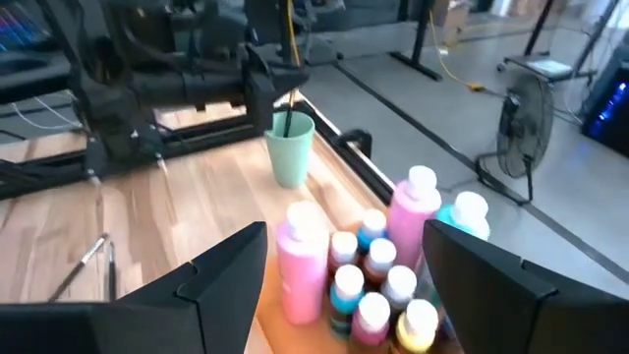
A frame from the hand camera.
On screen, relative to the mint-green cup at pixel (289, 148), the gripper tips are lower.
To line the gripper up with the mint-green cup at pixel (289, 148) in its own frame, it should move 5.9 cm left and 7.5 cm down.
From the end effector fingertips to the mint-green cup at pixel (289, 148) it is 38.5 cm.
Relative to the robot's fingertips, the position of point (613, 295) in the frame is lower.
